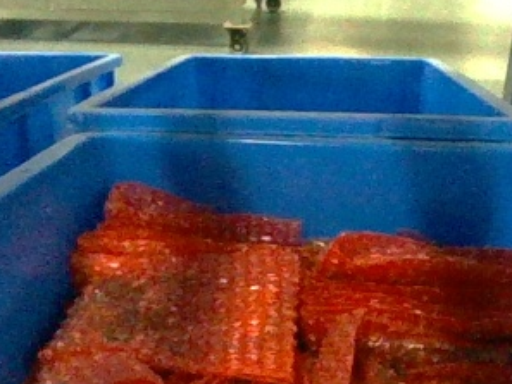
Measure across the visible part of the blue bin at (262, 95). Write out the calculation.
True span ≈ 34.7 cm
Edge pixels: (106, 92), (499, 101)
Apparent span = √((499 − 106)² + (101 − 92)²) = 393 px
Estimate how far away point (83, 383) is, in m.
0.321
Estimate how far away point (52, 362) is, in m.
0.376
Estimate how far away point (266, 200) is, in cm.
51.3
